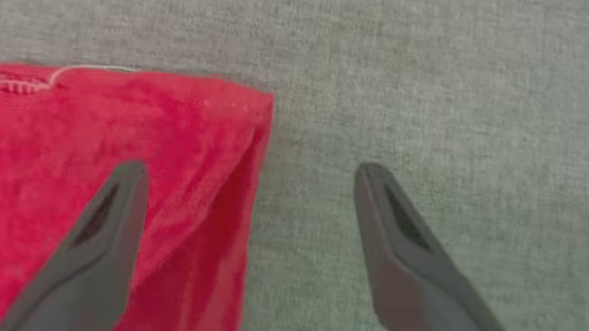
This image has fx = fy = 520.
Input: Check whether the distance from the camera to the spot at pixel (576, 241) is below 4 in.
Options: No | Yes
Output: No
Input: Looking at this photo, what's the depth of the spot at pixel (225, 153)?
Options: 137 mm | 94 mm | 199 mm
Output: 137 mm
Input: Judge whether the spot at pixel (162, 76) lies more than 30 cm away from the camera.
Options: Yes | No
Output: No
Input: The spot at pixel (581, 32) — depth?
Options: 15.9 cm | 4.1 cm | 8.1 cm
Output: 15.9 cm
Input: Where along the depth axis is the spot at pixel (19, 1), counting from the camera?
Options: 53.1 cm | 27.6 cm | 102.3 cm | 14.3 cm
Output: 14.3 cm
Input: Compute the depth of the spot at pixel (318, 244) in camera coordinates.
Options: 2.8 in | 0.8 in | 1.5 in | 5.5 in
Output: 5.5 in
